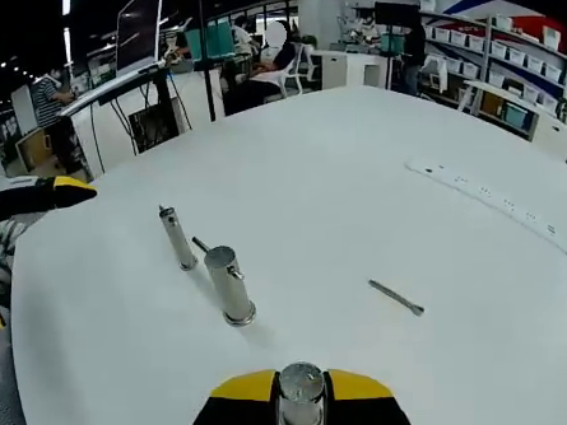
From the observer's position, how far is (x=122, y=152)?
169.4 cm

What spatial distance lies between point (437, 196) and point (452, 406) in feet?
0.859

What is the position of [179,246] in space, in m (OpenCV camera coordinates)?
(-0.091, 0.027, 0.221)

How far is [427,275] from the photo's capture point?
0.213 meters

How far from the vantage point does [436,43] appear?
3.764 metres

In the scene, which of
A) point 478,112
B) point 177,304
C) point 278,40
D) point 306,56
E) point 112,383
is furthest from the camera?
point 478,112

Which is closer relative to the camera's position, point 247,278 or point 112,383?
point 112,383

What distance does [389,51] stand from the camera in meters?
3.238

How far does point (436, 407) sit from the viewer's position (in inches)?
4.75

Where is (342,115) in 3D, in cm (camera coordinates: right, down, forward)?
(13.5, -23.2, 59.7)

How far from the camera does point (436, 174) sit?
1.188 feet

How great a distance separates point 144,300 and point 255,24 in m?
4.961

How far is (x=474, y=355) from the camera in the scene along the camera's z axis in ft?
0.476

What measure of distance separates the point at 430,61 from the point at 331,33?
1.967 metres

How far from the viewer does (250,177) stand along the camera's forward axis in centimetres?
36.9

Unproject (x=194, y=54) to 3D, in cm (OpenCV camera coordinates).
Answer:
(-60.7, -112.7, 157.8)

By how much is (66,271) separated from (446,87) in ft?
17.116

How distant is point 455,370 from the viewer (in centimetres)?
13.9

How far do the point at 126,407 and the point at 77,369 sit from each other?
0.067 meters

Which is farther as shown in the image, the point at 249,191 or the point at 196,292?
the point at 249,191

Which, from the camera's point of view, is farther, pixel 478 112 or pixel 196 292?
pixel 478 112

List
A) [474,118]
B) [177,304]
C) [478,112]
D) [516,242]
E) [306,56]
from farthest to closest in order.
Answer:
1. [478,112]
2. [306,56]
3. [474,118]
4. [516,242]
5. [177,304]

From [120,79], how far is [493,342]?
71.6 centimetres
